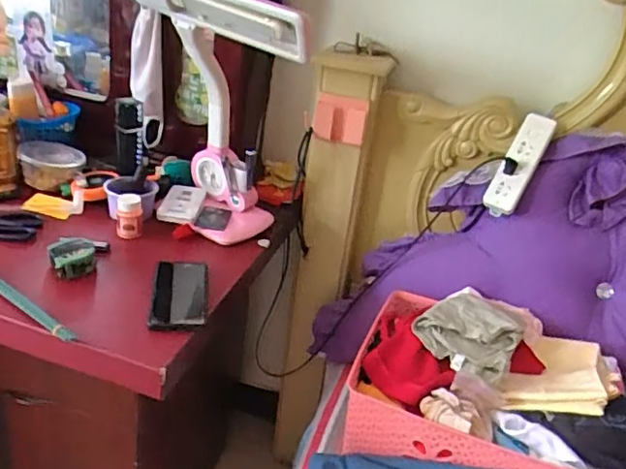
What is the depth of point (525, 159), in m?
0.970
